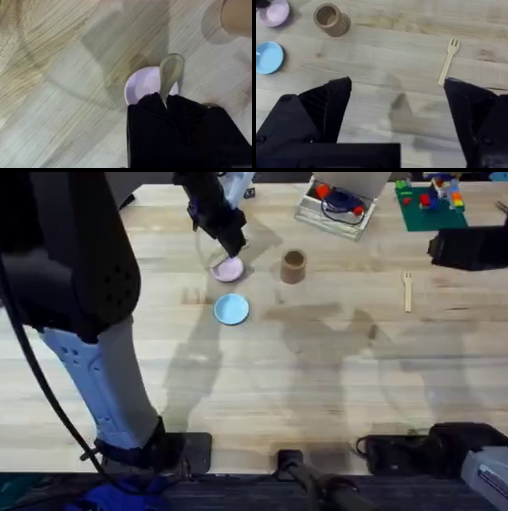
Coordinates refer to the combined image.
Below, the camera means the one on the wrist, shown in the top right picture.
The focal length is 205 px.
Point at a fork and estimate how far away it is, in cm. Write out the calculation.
Position in the image: (449, 60)
Endpoints: (440, 85), (456, 38)
Apparent span = √((456 - 440)² + (85 - 38)²) = 50 px
Physical span ≈ 11.3 cm
Distance from the camera = focal length × physical span / apparent span = 205 × 11.3 / 50 = 46.3 cm
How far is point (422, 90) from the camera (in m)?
0.451
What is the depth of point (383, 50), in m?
0.475
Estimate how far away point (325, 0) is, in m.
0.510
